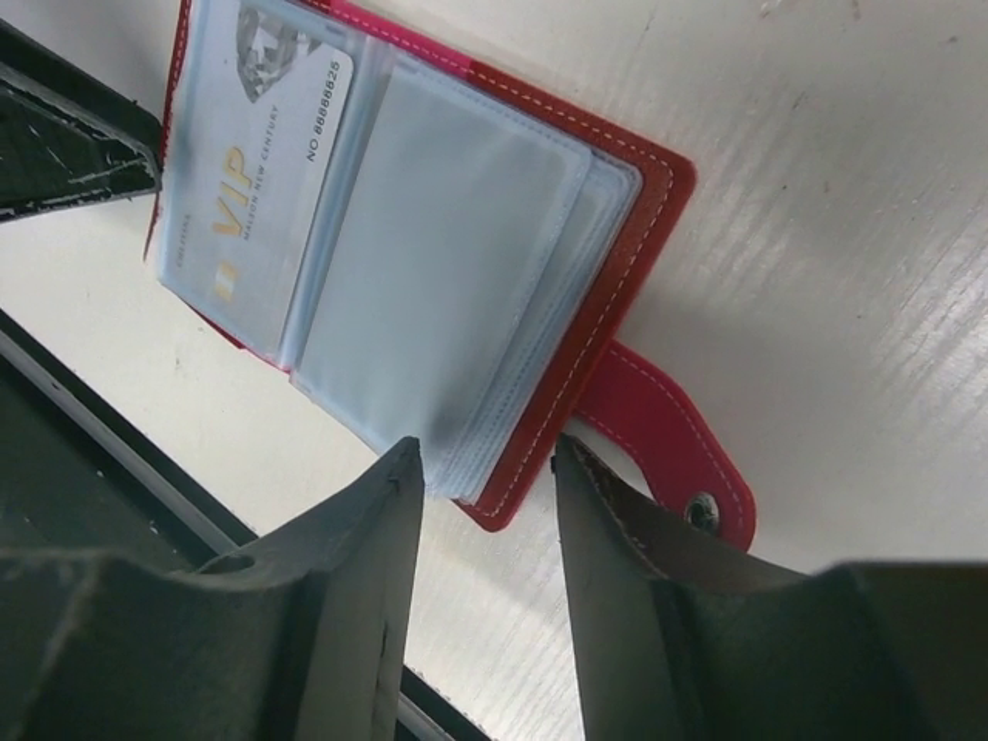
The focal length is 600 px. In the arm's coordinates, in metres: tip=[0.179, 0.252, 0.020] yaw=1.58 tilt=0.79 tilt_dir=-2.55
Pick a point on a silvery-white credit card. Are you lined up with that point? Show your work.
Silvery-white credit card: pixel (263, 88)
Where the gripper would land if lowered straight down: (493, 447)
Gap right in the image ≈ -0.069 m
Gap up in the image ≈ 0.090 m
Image right, in the arm's axes = (cos(yaw), sin(yaw)) = (cos(1.58), sin(1.58)) = (-0.009, 1.000)
Image up, in the arm's axes = (-sin(yaw), cos(yaw)) = (-1.000, -0.009)
Move = gap right × image right + gap up × image up = -0.069 × (-0.009, 1.000) + 0.090 × (-1.000, -0.009) = (-0.089, -0.070) m
New position = tip + move = (0.179, 0.252) + (-0.089, -0.070) = (0.090, 0.182) m
Distance to move = √((-0.089)² + (-0.070)²) = 0.113 m
Lined up (within 0.02 m)? 0.113 ≥ 0.02, so no
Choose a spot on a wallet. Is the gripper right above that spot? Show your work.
Wallet: pixel (429, 238)
Where the gripper would land if lowered straight down: (493, 447)
Gap right in the image ≈ -0.016 m
Gap up in the image ≈ 0.050 m
Image right, in the arm's axes = (cos(yaw), sin(yaw)) = (cos(1.58), sin(1.58)) = (-0.009, 1.000)
Image up, in the arm's axes = (-sin(yaw), cos(yaw)) = (-1.000, -0.009)
Move = gap right × image right + gap up × image up = -0.016 × (-0.009, 1.000) + 0.050 × (-1.000, -0.009) = (-0.050, -0.016) m
New position = tip + move = (0.179, 0.252) + (-0.050, -0.016) = (0.129, 0.236) m
Distance to move = √((-0.050)² + (-0.016)²) = 0.052 m
Lined up (within 0.02 m)? 0.052 ≥ 0.02, so no
